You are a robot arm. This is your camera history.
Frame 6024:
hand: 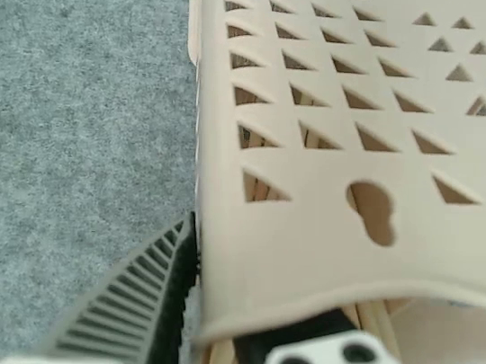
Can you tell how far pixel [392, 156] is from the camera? 10.8 cm
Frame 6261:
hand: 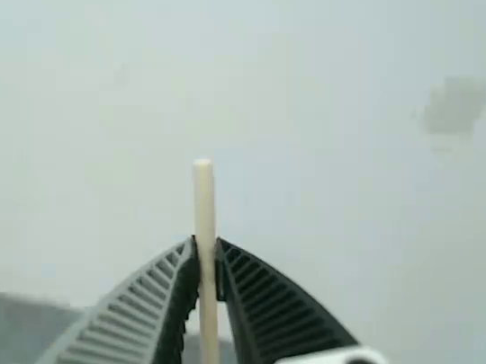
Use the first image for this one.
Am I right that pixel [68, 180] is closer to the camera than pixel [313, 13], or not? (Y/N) N
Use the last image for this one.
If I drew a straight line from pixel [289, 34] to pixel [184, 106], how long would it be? 13.3 cm
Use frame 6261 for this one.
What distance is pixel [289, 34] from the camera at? 40.9 cm
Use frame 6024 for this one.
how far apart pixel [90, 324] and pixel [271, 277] 3.8 cm
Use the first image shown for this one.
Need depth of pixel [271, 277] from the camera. 8.4 cm
